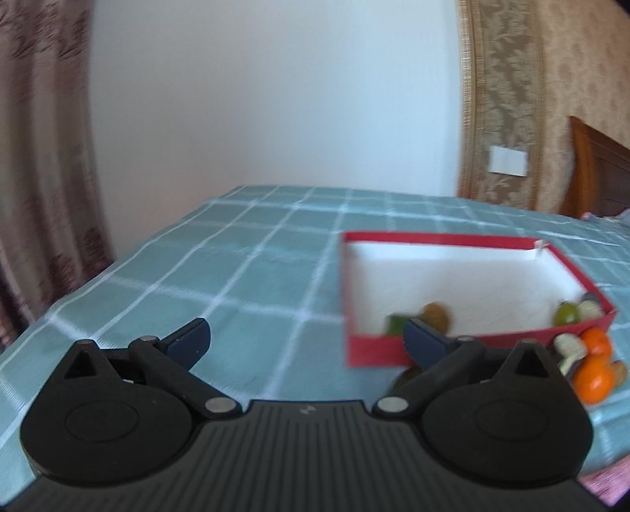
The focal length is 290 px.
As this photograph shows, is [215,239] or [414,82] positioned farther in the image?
[414,82]

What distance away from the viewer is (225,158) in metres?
0.837

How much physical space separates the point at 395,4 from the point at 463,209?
2.280ft

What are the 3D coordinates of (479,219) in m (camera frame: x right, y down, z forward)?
(0.341, -0.058, 0.509)

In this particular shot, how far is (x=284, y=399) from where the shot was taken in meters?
0.181

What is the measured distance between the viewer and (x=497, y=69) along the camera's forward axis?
0.663 metres

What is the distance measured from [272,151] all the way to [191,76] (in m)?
0.357

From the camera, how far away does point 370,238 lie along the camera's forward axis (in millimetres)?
354

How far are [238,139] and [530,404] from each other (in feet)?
2.923

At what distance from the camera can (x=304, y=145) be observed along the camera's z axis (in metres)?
0.838

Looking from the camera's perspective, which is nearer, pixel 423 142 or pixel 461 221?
pixel 461 221

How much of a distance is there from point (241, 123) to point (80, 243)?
0.687 metres

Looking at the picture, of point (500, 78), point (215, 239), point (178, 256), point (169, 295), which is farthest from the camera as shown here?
point (500, 78)

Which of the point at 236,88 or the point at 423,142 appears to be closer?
the point at 236,88

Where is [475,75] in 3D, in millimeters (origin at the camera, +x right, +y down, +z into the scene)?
(510, -530, 669)

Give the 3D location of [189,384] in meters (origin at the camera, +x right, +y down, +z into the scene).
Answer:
(-0.031, 0.036, 0.068)

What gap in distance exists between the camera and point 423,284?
0.995 ft

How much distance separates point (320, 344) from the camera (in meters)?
0.232

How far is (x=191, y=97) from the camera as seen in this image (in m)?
0.753

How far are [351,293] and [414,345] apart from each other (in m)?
0.170

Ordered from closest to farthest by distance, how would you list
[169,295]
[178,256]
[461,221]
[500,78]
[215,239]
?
[169,295], [178,256], [215,239], [461,221], [500,78]

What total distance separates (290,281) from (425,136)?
0.764m

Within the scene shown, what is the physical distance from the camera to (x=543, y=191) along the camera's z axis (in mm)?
891
